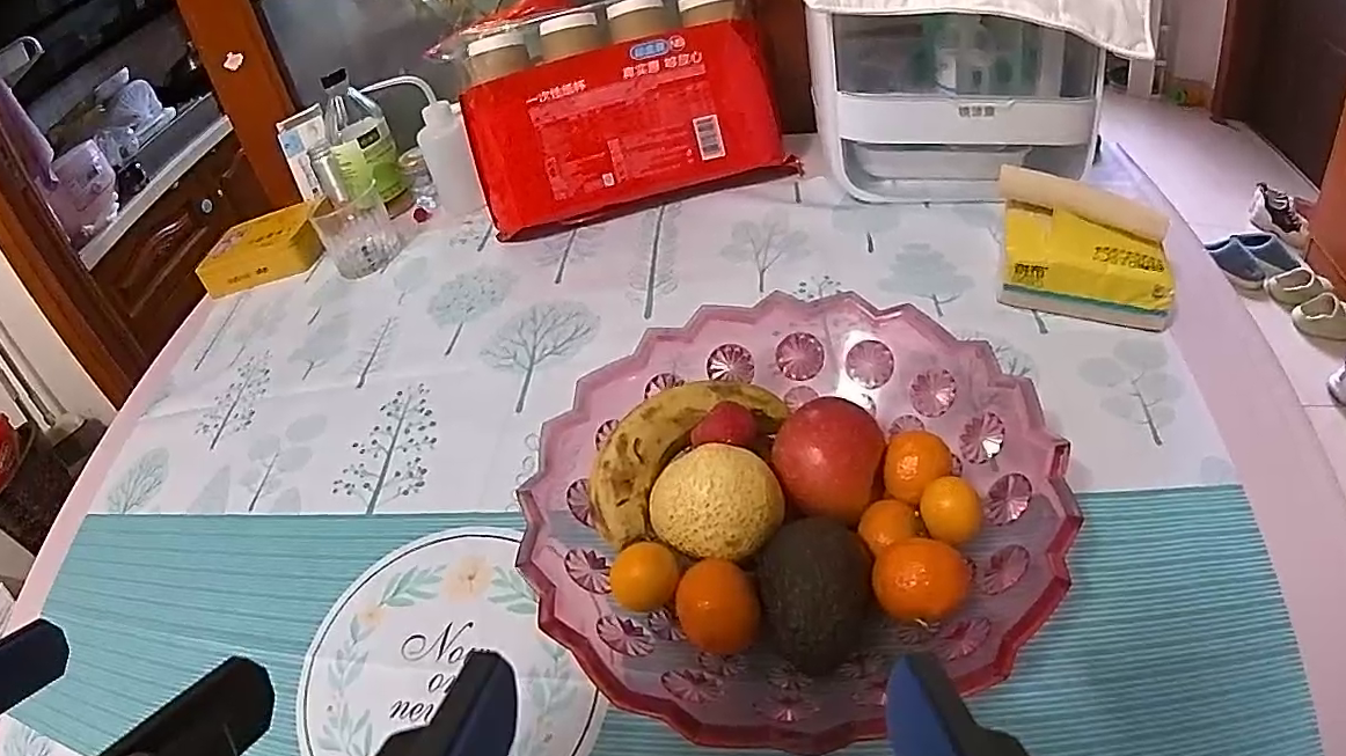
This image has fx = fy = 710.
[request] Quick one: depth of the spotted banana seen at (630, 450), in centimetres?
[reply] 36.8 cm
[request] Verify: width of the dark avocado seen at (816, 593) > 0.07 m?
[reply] no
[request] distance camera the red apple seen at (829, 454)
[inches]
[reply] 13.7 in
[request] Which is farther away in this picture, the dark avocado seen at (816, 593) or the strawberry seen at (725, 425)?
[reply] the strawberry
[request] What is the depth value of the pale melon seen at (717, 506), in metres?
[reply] 0.331 m
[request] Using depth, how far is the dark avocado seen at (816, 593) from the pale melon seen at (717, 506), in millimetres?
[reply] 62 mm
